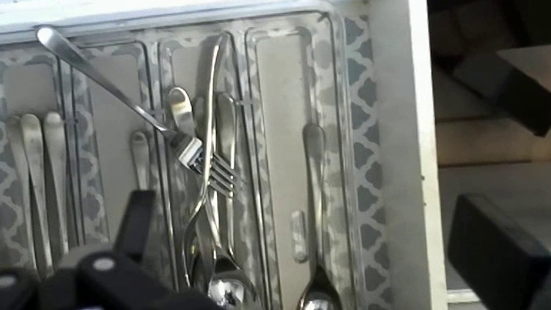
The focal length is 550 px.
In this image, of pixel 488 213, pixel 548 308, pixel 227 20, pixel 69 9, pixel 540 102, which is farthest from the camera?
pixel 540 102

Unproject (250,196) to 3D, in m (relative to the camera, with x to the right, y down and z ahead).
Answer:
(-0.019, 0.031, 0.413)

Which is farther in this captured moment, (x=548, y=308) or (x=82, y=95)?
(x=82, y=95)

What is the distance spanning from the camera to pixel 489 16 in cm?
78.6

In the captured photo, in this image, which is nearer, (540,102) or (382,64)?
(382,64)

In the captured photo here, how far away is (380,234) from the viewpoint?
0.436 metres

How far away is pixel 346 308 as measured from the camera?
433mm

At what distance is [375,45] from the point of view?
16.04 inches

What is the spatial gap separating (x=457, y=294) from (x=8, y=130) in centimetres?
39.3

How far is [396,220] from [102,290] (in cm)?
33.2

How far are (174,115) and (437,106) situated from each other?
2.689 feet

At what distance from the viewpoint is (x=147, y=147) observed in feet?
1.321

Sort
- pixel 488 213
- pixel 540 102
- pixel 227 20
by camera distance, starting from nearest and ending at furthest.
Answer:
1. pixel 488 213
2. pixel 227 20
3. pixel 540 102

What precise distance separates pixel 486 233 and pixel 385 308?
0.306 metres

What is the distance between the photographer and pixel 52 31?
1.115 feet

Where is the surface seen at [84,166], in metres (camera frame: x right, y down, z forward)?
(-0.144, 0.009, 0.401)

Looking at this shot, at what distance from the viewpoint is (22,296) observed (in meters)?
0.097

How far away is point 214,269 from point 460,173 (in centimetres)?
78.9

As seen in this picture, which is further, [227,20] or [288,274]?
[288,274]

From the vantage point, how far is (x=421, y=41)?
1.138ft

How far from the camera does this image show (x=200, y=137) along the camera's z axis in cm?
40.5

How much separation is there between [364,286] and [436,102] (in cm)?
74.9

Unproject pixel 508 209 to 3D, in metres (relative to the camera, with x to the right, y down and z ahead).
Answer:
(0.316, 0.075, 0.810)
